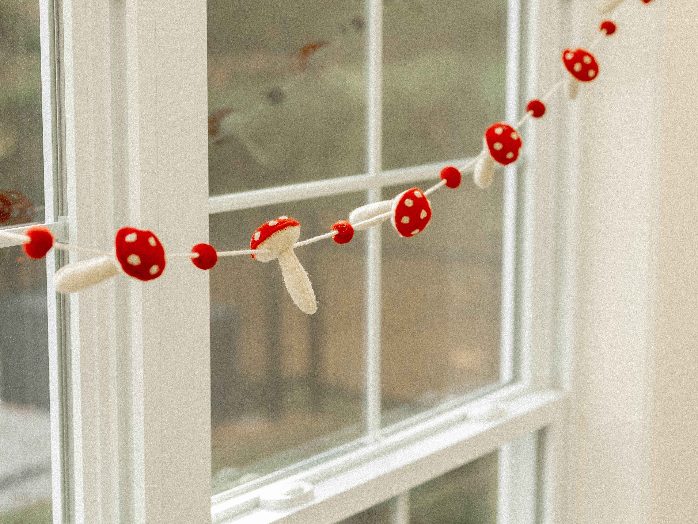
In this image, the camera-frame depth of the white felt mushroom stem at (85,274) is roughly 30.1in.
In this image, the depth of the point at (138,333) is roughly 37.4in.
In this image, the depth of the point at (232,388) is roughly 43.7in.
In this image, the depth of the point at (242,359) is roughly 44.1in.
